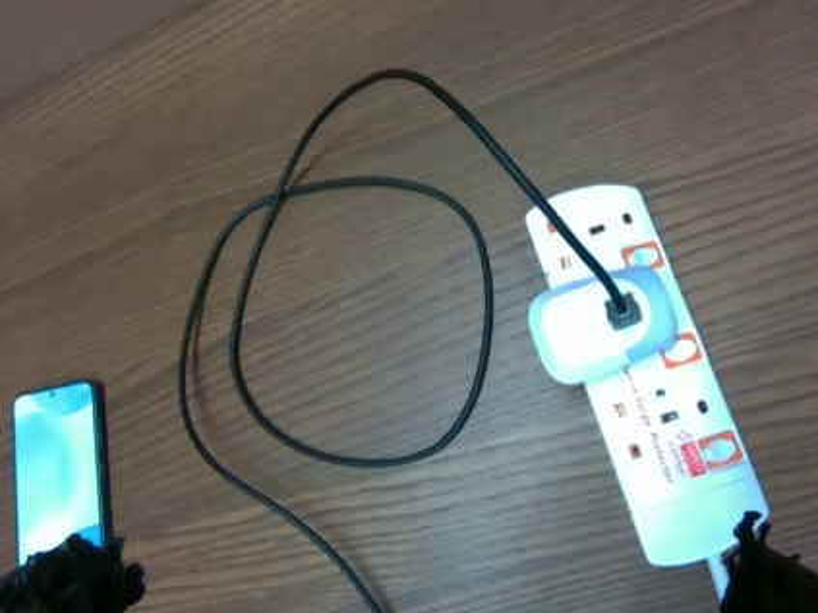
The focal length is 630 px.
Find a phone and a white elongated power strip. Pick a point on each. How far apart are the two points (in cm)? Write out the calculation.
Phone: at (57, 412), depth ≈ 44.8 cm
White elongated power strip: at (671, 436), depth ≈ 32.1 cm
Gap across the image ≈ 39.1 cm
Depth gap = 44.8 − 32.1 = 12.7 cm
Distance = √(gap across the image² + depth gap²) = √(39.1² + 12.7²) = 41.1 cm
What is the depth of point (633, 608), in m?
0.339
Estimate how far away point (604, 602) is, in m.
0.343
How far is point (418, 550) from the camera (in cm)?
37.4
